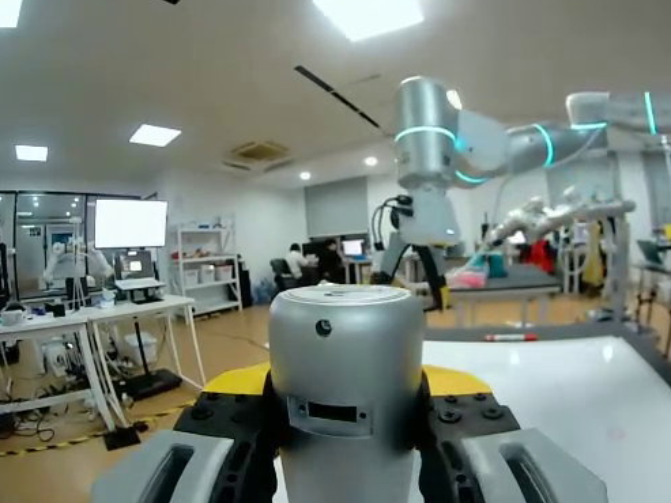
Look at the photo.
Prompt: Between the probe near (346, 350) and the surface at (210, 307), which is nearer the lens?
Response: the probe near (346, 350)

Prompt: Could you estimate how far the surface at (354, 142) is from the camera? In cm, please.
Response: 413.6cm

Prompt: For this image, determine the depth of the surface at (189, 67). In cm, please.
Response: 190.4cm

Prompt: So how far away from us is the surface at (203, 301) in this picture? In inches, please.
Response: 182.0in

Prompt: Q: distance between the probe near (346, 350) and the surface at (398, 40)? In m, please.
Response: 2.532m

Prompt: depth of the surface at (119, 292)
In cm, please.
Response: 166.1cm

